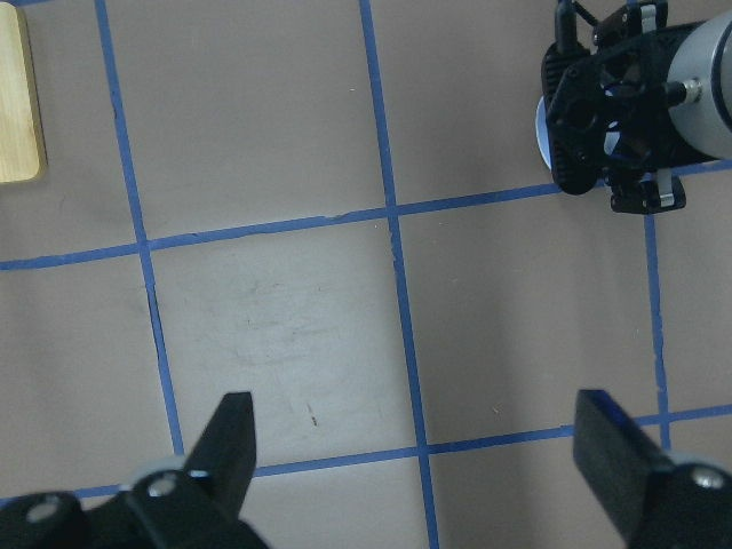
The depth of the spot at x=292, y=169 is 49.3 centimeters.
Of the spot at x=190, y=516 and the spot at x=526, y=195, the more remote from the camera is the spot at x=526, y=195.
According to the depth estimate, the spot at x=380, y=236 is 49.9 centimeters from the camera.
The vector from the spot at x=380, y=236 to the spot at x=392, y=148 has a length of 8.1 centimeters.
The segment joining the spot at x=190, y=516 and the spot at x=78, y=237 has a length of 48.3 centimeters.
